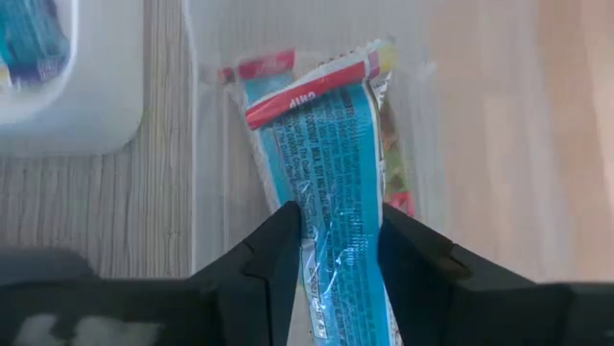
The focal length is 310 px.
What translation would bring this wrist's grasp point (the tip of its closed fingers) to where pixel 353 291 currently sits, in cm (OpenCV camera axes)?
(0.4, 1.9, -1.0)

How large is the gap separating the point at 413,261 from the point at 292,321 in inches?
4.52

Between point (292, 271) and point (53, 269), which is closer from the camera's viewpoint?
point (292, 271)

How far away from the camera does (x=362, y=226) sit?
0.303 feet

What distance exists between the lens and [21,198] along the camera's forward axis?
6.02 inches

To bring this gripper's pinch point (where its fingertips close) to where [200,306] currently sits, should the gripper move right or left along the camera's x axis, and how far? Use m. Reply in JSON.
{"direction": "left", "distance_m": 0.024}

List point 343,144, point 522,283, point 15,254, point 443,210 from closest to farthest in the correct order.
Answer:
point 522,283 → point 343,144 → point 15,254 → point 443,210

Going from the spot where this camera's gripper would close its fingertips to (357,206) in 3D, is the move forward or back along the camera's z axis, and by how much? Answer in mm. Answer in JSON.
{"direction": "back", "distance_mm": 18}

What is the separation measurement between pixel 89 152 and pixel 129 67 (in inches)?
1.99

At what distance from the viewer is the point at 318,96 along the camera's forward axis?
8.7 centimetres

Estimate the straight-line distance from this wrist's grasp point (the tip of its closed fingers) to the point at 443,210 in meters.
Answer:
0.114

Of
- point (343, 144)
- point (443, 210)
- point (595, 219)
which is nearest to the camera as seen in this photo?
point (343, 144)

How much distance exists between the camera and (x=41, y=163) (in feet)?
0.515

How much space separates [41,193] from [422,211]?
0.209 metres

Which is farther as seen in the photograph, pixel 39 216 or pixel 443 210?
pixel 443 210

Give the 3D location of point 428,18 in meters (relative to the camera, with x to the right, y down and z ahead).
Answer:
(0.085, -0.108, 0.215)

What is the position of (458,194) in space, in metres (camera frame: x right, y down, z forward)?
(0.097, 0.014, 0.198)

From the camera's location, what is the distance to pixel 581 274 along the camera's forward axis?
0.206 m

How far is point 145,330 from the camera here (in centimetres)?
3.6

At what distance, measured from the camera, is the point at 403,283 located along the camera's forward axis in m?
0.081

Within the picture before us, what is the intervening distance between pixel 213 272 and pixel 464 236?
17.8 centimetres

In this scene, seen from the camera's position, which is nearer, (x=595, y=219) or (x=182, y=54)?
(x=182, y=54)

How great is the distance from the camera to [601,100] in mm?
233

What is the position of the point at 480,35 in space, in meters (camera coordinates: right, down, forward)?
(0.125, -0.099, 0.222)

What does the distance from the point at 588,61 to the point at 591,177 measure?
9.2cm

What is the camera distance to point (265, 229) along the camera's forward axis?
0.085 meters

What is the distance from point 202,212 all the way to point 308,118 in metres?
0.104
